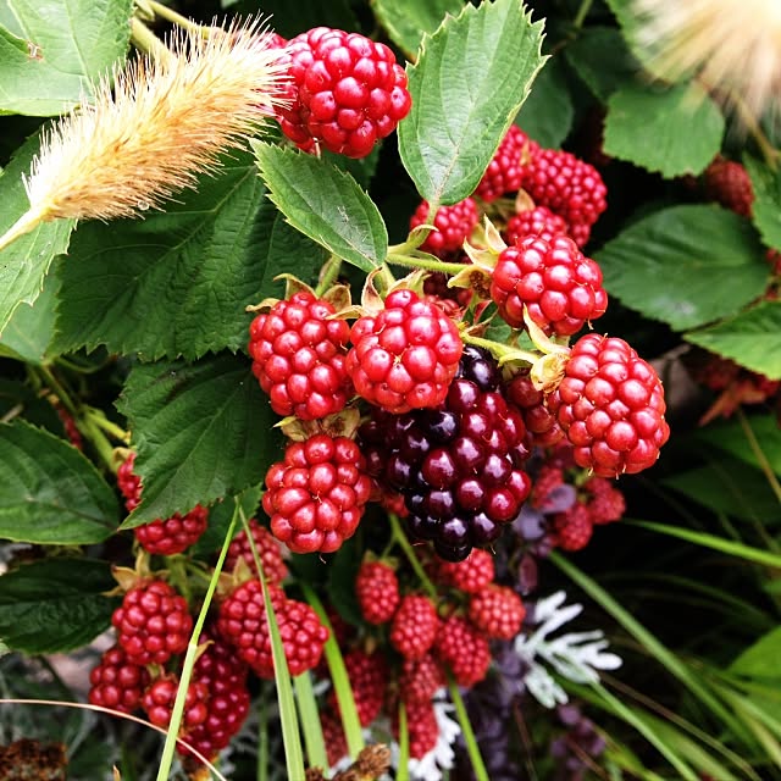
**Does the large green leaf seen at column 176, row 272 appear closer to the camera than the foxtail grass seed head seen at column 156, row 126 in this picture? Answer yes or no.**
no

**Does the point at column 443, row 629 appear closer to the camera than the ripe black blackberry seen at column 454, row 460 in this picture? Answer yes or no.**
no

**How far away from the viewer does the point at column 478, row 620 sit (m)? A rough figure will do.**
0.28 m from the camera.

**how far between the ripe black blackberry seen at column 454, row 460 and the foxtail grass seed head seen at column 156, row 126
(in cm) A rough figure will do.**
6 cm

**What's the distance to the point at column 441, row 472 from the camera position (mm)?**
I'd estimate 176 mm.

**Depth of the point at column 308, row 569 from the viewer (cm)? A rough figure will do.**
Roughly 30 cm from the viewpoint.

